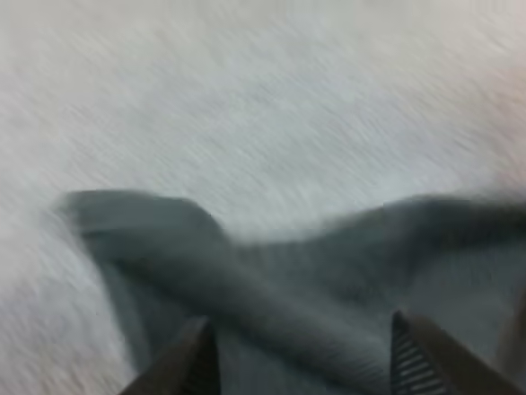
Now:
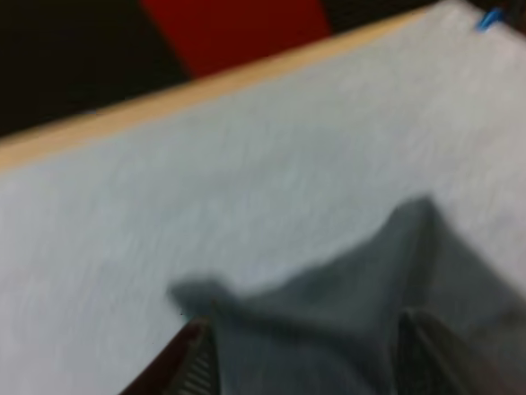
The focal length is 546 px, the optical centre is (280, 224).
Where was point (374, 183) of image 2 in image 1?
[481, 126]
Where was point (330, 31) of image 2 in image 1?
out of view
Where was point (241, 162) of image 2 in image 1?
[277, 23]
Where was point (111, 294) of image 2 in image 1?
out of view
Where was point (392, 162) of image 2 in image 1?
[502, 100]
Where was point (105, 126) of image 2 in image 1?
out of view
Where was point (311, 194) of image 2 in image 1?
[391, 116]
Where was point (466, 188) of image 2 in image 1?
out of view
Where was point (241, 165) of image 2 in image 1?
[277, 27]
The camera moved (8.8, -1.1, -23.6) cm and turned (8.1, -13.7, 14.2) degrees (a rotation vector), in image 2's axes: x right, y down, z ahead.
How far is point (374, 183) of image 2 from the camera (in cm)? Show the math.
In image 1: (481, 126)
Lens distortion: small
Corrected for the turn = (481, 126) rotated by (-8.1, 13.7, -14.2) degrees = (613, 129)
Parallax in x = 613 − 374 = 239 px
Pixels from centre = 613 − 280 = 333 px
Depth = (focal length × move right − pixels from centre × move ahead) ÷ parallax = (546 × 8.8 − 333 × (-23.6)) ÷ 239 = (4804.8 − (-7858.8)) ÷ 239 = 12663.6 ÷ 239 = 53.0 cm
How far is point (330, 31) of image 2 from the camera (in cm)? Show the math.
In image 1: out of view, so can't triangulate
Depth by eye ≈ 96.8 cm
